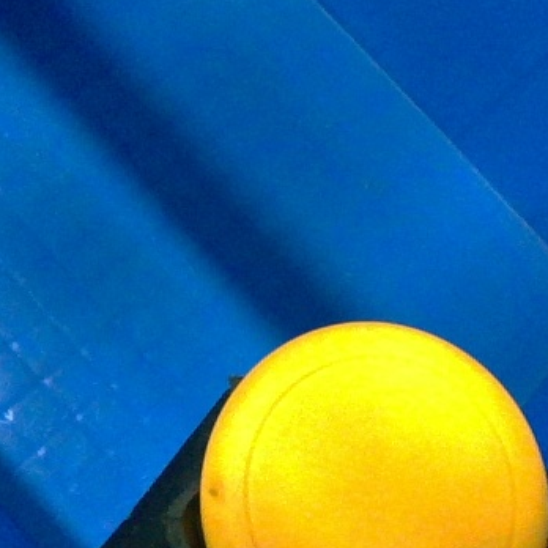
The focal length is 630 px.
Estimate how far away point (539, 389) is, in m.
0.330
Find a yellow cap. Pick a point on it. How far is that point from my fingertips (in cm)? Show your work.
Where the fingertips would meet: at (341, 410), depth ≈ 10.1 cm
Yellow cap: at (375, 487), depth ≈ 6.6 cm
Forward = object depth − fingertip depth = 6.6 − 10.1 = -3.5 cm
Right of the fingertips ≈ 0.0 cm
Down from the fingertips ≈ 0.0 cm
Straight-line distance = √(forward² + right² + down²) = √((-3.5)² + 0.0² + 0.0²) = 3.5 cm
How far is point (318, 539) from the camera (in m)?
0.064
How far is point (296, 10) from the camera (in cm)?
35.8
